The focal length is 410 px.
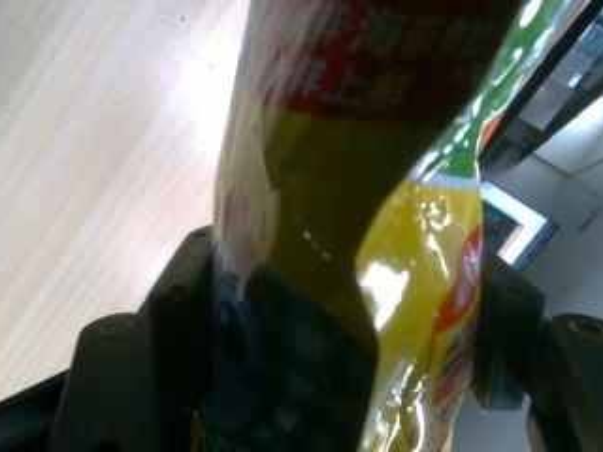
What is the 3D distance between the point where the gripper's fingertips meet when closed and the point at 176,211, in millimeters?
230

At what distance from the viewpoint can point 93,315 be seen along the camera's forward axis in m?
0.313

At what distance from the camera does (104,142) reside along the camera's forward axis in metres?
0.212

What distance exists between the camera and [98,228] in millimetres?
254

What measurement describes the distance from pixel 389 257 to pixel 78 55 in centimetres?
17.1

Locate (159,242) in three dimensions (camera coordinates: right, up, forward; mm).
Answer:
(-115, -13, 325)

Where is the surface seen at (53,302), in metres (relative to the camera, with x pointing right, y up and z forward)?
(-0.164, -0.050, 0.262)

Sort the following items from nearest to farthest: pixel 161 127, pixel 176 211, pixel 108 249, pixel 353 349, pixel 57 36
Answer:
pixel 353 349, pixel 57 36, pixel 161 127, pixel 108 249, pixel 176 211

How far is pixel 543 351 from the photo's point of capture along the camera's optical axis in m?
0.075

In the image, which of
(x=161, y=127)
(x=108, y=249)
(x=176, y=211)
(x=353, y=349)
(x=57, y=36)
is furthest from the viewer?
(x=176, y=211)

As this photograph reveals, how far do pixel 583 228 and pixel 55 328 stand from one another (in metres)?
4.246

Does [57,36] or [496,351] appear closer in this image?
[496,351]

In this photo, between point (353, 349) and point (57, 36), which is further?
point (57, 36)

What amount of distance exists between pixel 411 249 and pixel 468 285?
1.6 cm

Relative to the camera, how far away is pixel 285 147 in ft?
0.202

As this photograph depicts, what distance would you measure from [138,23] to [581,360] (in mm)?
203

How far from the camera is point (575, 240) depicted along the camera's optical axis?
141.01 inches

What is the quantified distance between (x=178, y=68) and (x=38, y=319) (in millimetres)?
185

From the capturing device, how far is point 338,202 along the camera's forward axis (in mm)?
60

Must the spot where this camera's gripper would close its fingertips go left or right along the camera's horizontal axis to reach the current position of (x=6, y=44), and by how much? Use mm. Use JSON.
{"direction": "left", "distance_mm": 112}

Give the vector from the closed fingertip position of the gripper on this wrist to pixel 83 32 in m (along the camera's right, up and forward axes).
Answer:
(-0.095, 0.089, 0.053)

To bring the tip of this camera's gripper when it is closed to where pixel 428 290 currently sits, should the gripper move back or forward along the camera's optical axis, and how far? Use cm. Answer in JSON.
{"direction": "back", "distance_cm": 4.6}

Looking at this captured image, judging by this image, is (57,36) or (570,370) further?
(57,36)

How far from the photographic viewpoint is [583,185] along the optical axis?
12.247 feet

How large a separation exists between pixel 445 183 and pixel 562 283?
422.8 cm

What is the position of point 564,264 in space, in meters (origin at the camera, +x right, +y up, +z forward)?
(2.281, -0.336, 3.616)

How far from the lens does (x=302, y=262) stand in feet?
0.205
